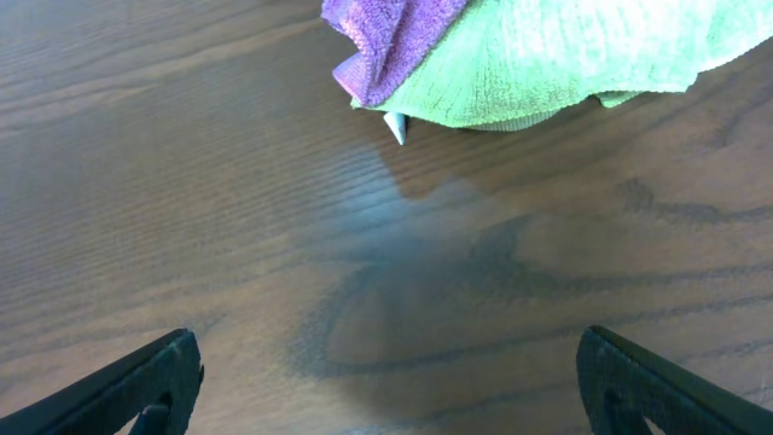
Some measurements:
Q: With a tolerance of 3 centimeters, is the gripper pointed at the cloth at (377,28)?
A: No
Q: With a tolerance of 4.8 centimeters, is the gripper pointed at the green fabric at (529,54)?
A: No
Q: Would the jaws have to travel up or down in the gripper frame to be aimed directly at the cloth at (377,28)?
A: up
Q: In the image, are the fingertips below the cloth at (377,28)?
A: Yes
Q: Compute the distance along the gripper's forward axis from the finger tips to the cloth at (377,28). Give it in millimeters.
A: 118
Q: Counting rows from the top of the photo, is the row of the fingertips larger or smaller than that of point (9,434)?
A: Smaller
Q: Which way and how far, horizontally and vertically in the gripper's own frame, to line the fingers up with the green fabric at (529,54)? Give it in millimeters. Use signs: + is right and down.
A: 60, -65
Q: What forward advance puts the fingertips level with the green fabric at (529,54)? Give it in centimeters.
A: 10.3
